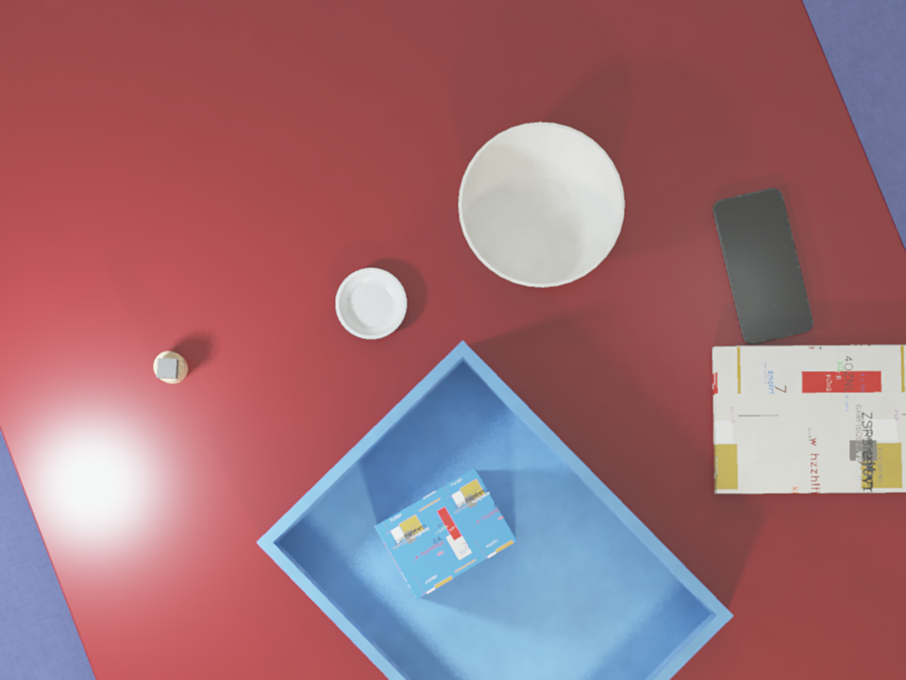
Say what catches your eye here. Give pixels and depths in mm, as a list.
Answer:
- box (445, 534): 2592 mm

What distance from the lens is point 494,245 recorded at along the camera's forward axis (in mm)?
2689

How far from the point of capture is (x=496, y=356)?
2697 mm

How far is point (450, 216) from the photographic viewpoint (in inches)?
106.67

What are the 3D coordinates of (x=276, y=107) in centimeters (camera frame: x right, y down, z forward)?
(-19.2, -25.2, 272.1)

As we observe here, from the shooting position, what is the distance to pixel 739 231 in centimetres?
269.7

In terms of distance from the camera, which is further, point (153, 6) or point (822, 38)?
point (822, 38)

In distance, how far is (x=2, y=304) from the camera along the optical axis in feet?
8.880

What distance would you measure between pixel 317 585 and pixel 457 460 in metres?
0.199

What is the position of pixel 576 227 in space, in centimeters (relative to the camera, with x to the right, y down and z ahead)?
(13.3, -12.1, 270.2)

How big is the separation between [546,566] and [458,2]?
617 mm

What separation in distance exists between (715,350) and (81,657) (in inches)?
44.81

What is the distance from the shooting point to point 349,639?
2.674 metres

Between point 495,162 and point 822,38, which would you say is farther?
point 822,38

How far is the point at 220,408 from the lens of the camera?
8.843 feet

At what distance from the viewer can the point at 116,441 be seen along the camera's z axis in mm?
2693

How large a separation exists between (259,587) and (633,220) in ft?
1.847
